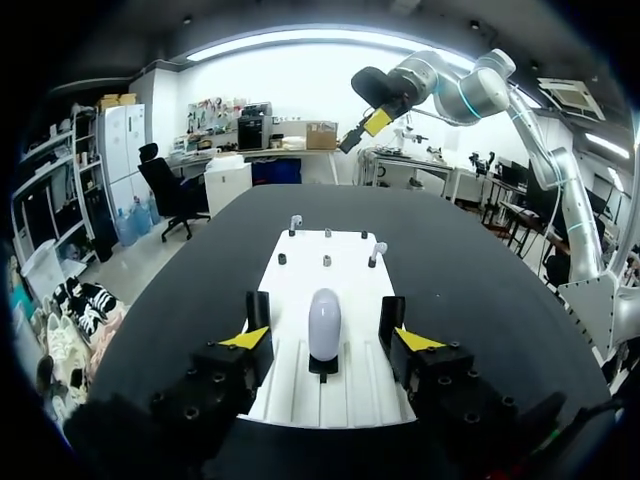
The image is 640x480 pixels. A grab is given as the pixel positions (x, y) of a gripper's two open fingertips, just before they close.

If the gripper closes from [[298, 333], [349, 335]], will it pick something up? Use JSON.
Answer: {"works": true}

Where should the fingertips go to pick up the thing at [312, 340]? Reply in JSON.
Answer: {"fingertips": [[294, 337], [353, 338]]}

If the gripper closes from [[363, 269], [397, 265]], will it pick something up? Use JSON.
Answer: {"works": false, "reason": "slips"}

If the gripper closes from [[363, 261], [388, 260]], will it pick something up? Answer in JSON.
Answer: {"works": true}

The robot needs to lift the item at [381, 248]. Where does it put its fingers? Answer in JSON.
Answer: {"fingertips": [[359, 263], [392, 259]]}

